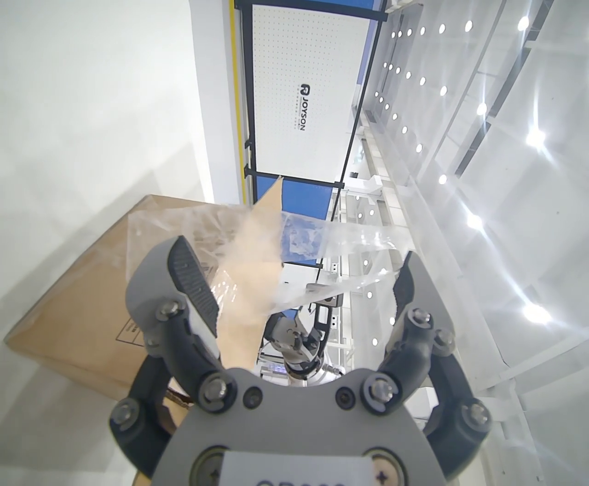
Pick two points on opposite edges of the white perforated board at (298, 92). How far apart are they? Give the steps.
True size ≈ 92.7 cm
Edge pixels: (254, 86), (352, 100)
Size in the image = √((352 − 254)² + (100 − 86)²) = 99 px
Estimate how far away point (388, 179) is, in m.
6.373
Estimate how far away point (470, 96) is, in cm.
431.8
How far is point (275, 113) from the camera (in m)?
2.156
